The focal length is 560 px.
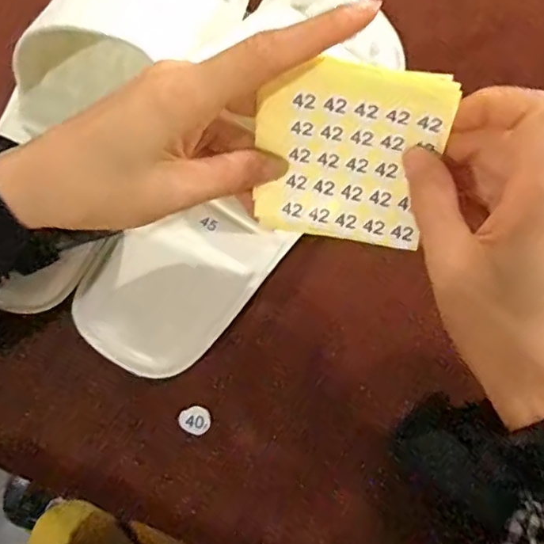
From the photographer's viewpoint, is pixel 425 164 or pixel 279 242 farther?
pixel 279 242

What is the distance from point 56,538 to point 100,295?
0.888 feet

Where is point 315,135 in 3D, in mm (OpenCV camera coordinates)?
(21, -64, 264)

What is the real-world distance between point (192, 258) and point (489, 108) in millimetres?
179

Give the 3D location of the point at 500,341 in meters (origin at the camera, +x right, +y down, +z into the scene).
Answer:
(0.094, 0.029, 0.228)

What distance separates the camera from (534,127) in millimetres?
218

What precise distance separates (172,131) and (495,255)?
0.469ft

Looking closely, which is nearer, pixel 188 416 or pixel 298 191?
pixel 298 191

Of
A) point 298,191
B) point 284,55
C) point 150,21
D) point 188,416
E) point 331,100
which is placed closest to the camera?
point 284,55

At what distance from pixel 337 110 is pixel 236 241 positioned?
0.109m

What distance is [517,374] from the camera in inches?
9.05

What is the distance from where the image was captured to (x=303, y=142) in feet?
0.878

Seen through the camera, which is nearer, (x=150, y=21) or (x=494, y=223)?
(x=494, y=223)

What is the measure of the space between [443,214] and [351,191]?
0.051 meters

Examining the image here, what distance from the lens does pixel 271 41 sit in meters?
0.223

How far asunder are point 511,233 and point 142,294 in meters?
0.201

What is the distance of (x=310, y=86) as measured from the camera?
0.248 m

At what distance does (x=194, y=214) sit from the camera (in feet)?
1.097

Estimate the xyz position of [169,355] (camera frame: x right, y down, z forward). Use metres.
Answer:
(-0.057, 0.046, 0.311)

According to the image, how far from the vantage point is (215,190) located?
0.855ft

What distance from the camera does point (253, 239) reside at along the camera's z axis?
1.092ft

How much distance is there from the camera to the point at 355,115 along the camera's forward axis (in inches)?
9.91

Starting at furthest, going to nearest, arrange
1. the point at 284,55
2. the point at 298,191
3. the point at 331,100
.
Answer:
the point at 298,191
the point at 331,100
the point at 284,55
